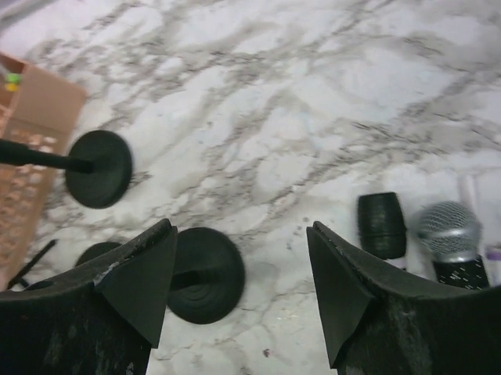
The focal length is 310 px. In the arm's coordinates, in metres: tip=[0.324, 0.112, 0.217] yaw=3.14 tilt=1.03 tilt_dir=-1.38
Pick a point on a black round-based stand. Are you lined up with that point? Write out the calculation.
Black round-based stand: at (207, 283)
Where the gripper would land if lowered vertically: (306, 229)
Gap right in the image ~ -0.112 m
Gap up in the image ~ -0.059 m
Image right, in the arm's axes = (cos(yaw), sin(yaw)) = (cos(3.14), sin(3.14)) = (-1.000, 0.002)
Image up, in the arm's axes = (-sin(yaw), cos(yaw)) = (-0.002, -1.000)
Move = gap right * image right + gap up * image up = -0.112 * (-1.000, 0.002) + (-0.059) * (-0.002, -1.000) = (0.112, 0.059) m
Target = tip + move = (0.324, 0.112) + (0.112, 0.059) = (0.436, 0.171) m
Distance to move = sqrt(0.112**2 + 0.059**2) = 0.127 m
Lined up (within 0.02 m)? 0.127 >= 0.02, so no
